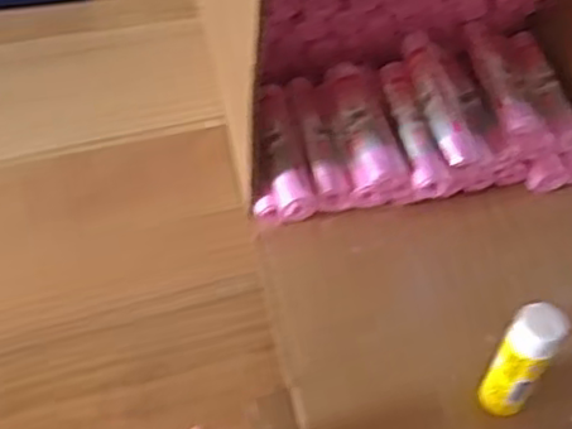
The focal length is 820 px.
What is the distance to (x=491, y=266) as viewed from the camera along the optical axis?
64.6 centimetres

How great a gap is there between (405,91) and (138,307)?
0.888 feet

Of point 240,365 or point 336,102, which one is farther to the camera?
point 336,102

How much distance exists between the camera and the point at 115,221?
65.8cm

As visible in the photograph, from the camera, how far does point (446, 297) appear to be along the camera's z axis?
63.4cm

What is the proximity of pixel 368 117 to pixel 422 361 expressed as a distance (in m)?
0.189

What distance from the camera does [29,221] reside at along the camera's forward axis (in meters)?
0.647

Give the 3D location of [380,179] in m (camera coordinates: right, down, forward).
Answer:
(0.071, -0.026, 0.611)

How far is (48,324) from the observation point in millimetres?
616

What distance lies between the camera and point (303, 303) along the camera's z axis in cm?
62.5

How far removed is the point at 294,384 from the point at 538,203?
26.2cm

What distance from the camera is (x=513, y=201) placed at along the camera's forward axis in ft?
2.239

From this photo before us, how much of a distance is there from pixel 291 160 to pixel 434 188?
0.366 feet

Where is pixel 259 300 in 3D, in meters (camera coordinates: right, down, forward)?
(-0.020, 0.066, 0.627)

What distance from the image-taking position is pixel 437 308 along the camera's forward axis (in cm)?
62.9

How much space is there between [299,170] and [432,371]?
17.9 centimetres

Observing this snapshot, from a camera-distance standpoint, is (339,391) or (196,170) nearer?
(339,391)

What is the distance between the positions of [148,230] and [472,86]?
295mm

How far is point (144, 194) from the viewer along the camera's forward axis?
2.194 ft

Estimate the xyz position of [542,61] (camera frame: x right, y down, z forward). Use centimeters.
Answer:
(22.3, -13.3, 70.9)
